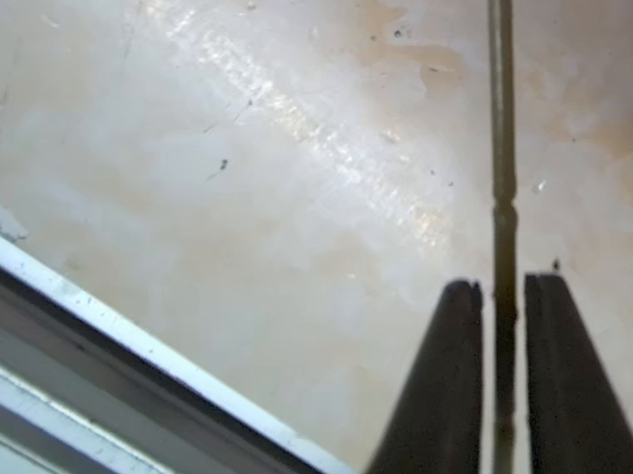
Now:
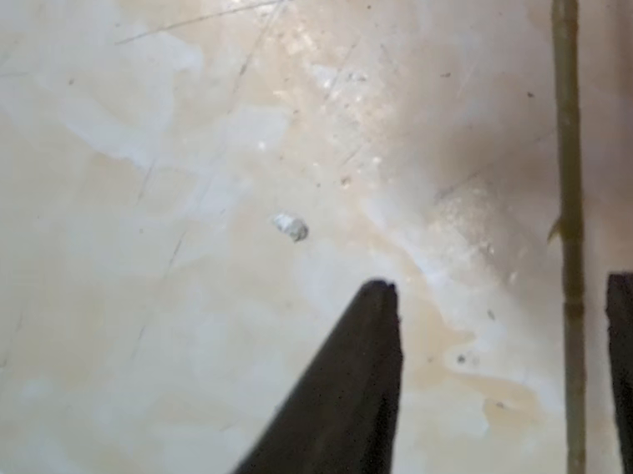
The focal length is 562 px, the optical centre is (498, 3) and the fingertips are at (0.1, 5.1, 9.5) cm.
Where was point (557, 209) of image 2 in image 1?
out of view
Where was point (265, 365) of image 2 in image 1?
[236, 65]
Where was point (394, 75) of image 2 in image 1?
out of view
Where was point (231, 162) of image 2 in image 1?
out of view
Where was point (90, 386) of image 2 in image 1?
[84, 109]
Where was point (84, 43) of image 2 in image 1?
out of view
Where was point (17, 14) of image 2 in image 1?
out of view
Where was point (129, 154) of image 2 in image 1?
out of view
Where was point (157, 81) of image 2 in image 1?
out of view
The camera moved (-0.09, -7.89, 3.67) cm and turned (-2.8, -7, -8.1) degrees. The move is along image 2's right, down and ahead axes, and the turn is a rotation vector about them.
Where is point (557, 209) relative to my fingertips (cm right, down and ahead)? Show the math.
Match in image 1: out of view, so can't triangulate
Depth ≈ 12.1 cm
Right of the camera ≈ 1.3 cm
Down from the camera ≈ 4.1 cm
Offset = (right, down, depth) − fingertips = (1.3, 4.1, 12.1) − (0.1, 5.1, 9.5) = (1.2, -1.0, 2.6) cm
Between the fingers? no
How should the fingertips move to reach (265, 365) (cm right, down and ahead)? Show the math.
Match in image 1: (236, 65)
Lens distortion: small
Without the rotation = (236, 65) rotated by (2.8, 7, 8.1) degrees = (312, 4)
Parallax in y = 4 − 365 = -361 px
Pixels from centre = 4 − 3 = 1 px
Depth = (focal length × move down − pixels from centre × move ahead) / parallax = (562 × (-7.89) − 1 × 3.67) / (-361) = (-4434.18 − 3.67) / (-361) = -4437.85 / (-361) = 12.3 cm
Right of the camera ≈ -5.1 cm
Down from the camera ≈ 7.4 cm
Offset = (right, down, depth) − fingertips = (-5.1, 7.4, 12.3) − (0.1, 5.1, 9.5) = (-5.2, 2.3, 2.8) cm
Between the fingers? no
